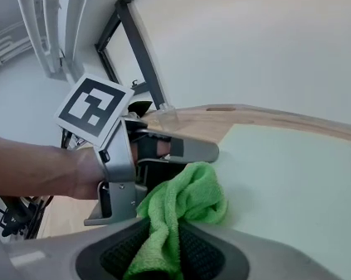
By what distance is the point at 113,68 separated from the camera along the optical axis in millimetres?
1593

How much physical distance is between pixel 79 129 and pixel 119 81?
1956 mm

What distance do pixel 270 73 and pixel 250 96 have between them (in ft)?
0.60

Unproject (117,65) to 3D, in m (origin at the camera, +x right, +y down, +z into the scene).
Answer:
(-0.749, -1.026, 1.486)

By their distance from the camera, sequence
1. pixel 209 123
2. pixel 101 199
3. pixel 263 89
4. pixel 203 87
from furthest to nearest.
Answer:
pixel 203 87 → pixel 263 89 → pixel 209 123 → pixel 101 199

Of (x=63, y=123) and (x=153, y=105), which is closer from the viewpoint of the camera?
(x=63, y=123)

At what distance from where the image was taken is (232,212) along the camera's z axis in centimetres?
9.6

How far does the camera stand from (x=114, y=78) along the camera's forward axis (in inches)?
65.01

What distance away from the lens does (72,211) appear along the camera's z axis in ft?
0.71

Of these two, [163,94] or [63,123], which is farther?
[163,94]

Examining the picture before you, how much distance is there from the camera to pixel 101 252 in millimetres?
40

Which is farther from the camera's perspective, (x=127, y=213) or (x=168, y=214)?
(x=127, y=213)

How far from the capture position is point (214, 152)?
0.524ft

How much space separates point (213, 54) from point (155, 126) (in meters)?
0.63

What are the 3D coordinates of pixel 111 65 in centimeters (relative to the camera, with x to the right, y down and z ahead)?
(-88.4, -109.1, 157.4)

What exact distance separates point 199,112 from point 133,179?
457 mm

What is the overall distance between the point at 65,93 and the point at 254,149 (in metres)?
2.76

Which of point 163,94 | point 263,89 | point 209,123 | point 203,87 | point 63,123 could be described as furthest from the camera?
point 163,94

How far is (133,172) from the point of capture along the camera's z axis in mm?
105

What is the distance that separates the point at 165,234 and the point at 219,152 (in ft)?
0.44

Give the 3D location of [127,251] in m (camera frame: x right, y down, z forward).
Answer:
(-0.030, 0.071, 0.058)

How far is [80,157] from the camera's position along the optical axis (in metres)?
0.10

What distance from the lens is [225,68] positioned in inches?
29.19
